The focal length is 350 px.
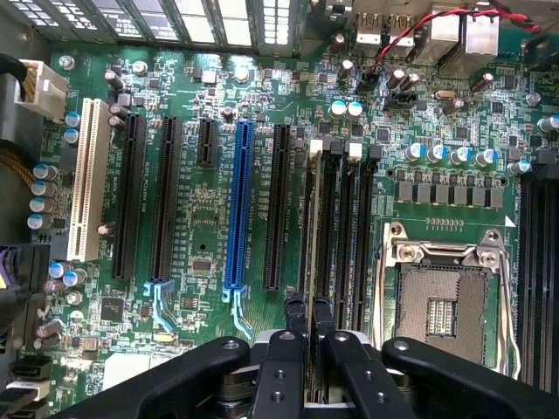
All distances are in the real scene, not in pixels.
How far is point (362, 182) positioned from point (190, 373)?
0.446ft

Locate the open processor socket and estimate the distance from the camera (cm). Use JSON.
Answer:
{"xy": [441, 305], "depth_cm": 19.0}

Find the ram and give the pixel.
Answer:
[310, 218]

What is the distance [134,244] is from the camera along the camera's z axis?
0.19 metres

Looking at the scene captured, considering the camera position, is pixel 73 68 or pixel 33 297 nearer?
pixel 33 297

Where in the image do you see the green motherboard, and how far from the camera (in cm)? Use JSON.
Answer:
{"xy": [192, 254], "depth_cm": 19.1}

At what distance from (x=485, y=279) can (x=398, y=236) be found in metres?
0.05

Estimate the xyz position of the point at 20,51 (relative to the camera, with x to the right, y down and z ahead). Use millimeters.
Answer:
(-138, -87, 182)

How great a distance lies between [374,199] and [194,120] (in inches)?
4.39

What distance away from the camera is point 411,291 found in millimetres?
190

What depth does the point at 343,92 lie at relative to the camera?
197 mm

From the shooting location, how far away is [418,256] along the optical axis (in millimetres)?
191

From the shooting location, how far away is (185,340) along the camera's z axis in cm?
18.9

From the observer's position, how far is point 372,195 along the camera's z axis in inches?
7.65

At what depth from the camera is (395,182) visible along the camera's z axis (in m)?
0.20

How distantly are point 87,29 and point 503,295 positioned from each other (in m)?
0.27

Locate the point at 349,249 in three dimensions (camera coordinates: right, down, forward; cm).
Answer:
(3.9, 2.0, 19.0)

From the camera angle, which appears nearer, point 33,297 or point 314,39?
point 33,297

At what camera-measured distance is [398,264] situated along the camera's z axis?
0.629ft
